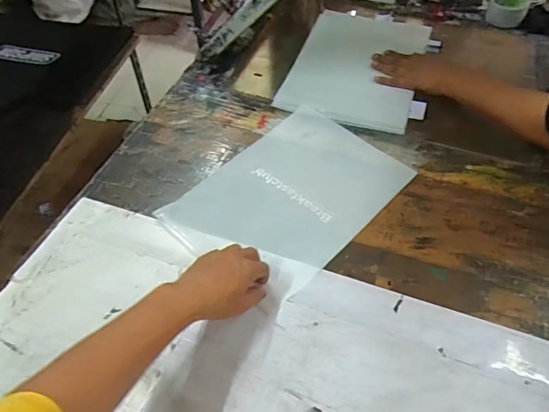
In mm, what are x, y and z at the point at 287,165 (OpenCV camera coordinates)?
(21, -68, 744)

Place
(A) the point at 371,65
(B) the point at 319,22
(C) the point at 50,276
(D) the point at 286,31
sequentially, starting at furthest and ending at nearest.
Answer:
(D) the point at 286,31 → (B) the point at 319,22 → (A) the point at 371,65 → (C) the point at 50,276

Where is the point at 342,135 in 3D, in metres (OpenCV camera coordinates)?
(0.123, -0.126, 0.791)

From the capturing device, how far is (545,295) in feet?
1.921

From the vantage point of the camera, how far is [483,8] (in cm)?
107.3

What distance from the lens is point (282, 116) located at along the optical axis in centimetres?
84.0

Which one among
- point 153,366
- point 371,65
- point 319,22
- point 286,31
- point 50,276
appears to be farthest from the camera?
point 286,31

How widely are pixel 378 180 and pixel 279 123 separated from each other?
0.730 feet

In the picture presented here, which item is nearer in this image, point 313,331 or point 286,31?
point 313,331

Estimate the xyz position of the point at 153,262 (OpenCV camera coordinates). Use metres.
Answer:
(-0.168, 0.078, 0.620)

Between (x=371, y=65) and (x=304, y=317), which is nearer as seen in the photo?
(x=304, y=317)

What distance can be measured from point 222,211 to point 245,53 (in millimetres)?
504

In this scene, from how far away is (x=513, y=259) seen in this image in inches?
24.46

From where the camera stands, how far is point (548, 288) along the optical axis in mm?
591

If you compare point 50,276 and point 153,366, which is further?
point 50,276

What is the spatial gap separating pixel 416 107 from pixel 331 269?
0.400 m

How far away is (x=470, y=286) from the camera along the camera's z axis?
0.598 m

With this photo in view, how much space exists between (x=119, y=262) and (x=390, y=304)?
1.236 feet

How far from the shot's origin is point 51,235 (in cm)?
67.8

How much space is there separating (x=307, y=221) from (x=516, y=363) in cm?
32.6

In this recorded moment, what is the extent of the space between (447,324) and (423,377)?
3.20 inches

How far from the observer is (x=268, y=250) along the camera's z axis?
2.115ft

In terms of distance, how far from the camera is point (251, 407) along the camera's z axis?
0.499 m
